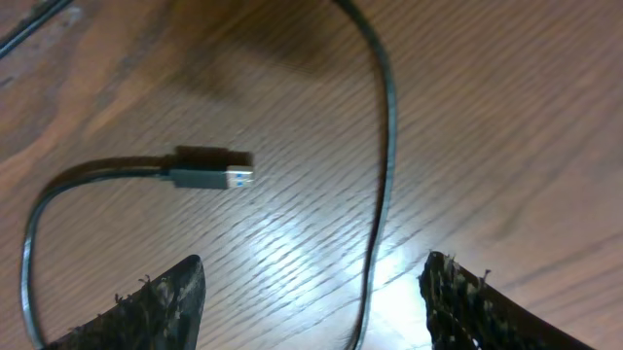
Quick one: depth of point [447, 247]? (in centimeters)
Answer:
18.7
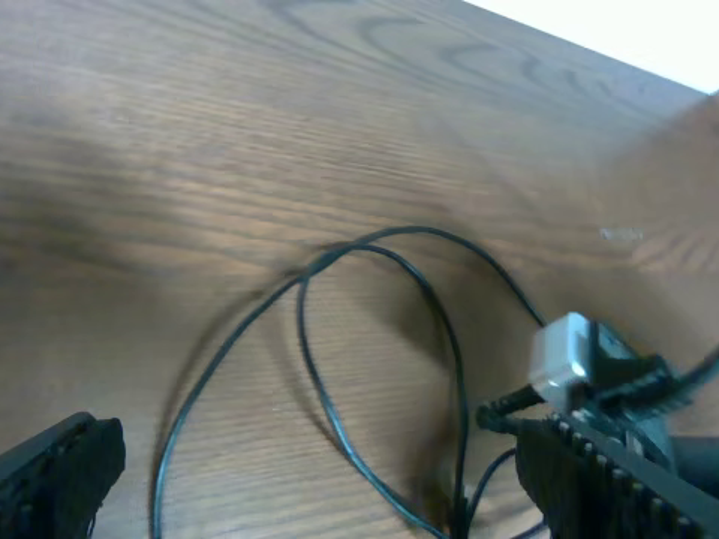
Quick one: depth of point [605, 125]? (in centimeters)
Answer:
65.4
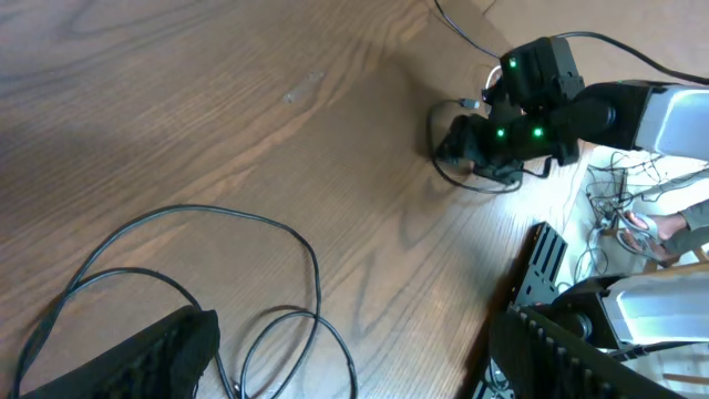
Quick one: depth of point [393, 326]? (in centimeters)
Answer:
44.8
